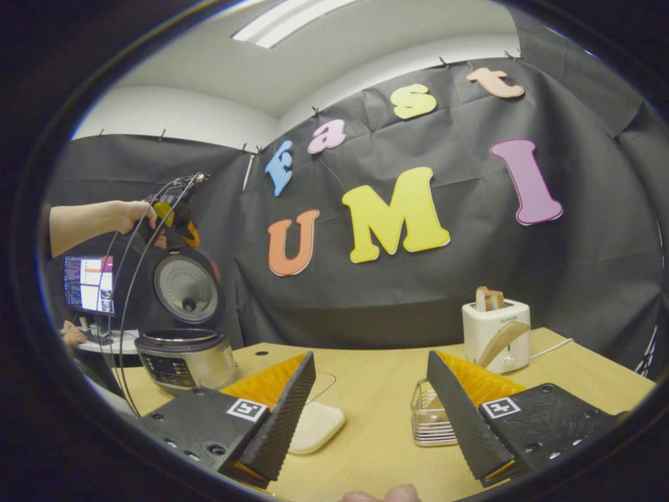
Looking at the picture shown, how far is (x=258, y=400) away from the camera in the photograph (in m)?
0.077

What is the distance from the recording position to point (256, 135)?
6.172ft

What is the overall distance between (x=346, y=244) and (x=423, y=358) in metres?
0.517

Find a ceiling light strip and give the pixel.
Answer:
(293, 12)

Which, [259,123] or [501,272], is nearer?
[501,272]

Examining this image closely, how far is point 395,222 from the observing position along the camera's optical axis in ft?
2.392

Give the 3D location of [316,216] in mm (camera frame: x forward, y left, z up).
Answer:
(959, 79, 167)

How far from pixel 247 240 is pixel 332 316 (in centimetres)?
73.9

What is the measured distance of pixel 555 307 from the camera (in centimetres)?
40.1

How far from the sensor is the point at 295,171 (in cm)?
109.5

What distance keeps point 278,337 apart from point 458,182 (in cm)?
108.4

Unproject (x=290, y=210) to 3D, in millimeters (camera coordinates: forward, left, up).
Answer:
(1068, 209, 222)

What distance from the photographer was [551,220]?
420 millimetres

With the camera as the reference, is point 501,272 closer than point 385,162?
Yes

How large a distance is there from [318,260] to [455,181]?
1.982 feet

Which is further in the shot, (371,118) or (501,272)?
(371,118)

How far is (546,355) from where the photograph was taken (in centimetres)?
29.7

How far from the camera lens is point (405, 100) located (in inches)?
29.17

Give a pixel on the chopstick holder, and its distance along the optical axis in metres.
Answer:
(427,422), 0.201 metres

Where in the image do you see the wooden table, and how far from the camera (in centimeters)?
[370, 390], 41.6 centimeters
